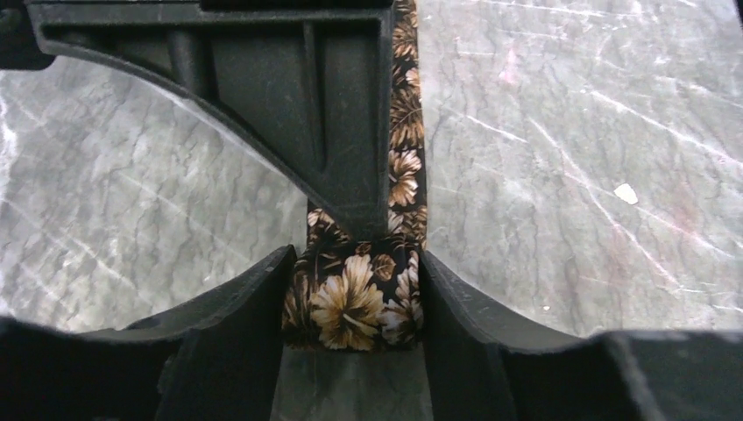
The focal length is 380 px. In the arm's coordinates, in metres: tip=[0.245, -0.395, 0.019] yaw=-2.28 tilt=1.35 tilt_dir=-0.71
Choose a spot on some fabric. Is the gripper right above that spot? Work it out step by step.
Fabric: at (351, 303)
Going straight down, the gripper lands at: (355, 257)
Error right in the image ≈ 0.000 m
Error up in the image ≈ -0.023 m
Image right, in the arm's axes = (cos(yaw), sin(yaw)) = (cos(-2.28), sin(-2.28)) = (-0.651, -0.759)
Image up, in the arm's axes = (-sin(yaw), cos(yaw)) = (0.759, -0.651)
Move = error right · image right + error up · image up = 0.000 · (-0.651, -0.759) + (-0.023) · (0.759, -0.651) = (-0.017, 0.015) m
New position = tip + move = (0.245, -0.395) + (-0.017, 0.015) = (0.228, -0.380) m
Distance to move = √((-0.017)² + 0.015²) = 0.023 m
Lined up (within 0.02 m)? 0.023 ≥ 0.02, so no
